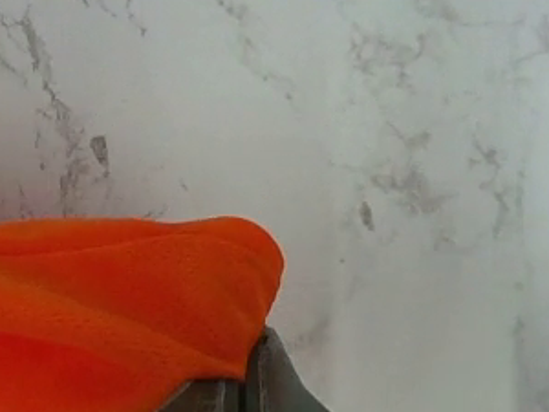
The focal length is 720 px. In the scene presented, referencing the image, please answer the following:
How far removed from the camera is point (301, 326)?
1.067 feet

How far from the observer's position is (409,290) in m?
0.340

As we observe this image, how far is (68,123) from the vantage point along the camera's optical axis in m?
0.328

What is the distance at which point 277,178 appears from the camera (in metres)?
0.340

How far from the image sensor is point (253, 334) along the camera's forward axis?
0.458ft

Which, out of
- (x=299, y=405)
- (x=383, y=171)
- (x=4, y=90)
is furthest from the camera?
(x=383, y=171)

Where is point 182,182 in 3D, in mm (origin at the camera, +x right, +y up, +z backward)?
(-43, 11, -331)

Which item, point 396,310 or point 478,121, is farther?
point 478,121

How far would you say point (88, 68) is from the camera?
33.6 cm

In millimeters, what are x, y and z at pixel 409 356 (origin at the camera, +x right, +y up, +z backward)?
(63, -70, -332)

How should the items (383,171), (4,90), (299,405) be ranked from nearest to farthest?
(299,405) → (4,90) → (383,171)

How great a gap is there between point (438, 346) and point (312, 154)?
10.9 cm

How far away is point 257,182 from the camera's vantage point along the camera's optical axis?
33.8 centimetres

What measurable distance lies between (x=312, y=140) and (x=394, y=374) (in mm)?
117

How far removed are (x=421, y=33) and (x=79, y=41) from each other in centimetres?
17.1

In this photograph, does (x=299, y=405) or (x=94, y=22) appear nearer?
(x=299, y=405)

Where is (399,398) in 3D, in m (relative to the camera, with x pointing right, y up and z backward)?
(0.058, -0.089, -0.327)

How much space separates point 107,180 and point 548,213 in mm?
218

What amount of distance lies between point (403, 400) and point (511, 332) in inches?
2.53

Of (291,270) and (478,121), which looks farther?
(478,121)

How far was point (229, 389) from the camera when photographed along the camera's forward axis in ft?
0.349

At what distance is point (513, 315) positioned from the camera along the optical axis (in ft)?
1.137

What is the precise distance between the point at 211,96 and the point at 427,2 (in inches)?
4.96
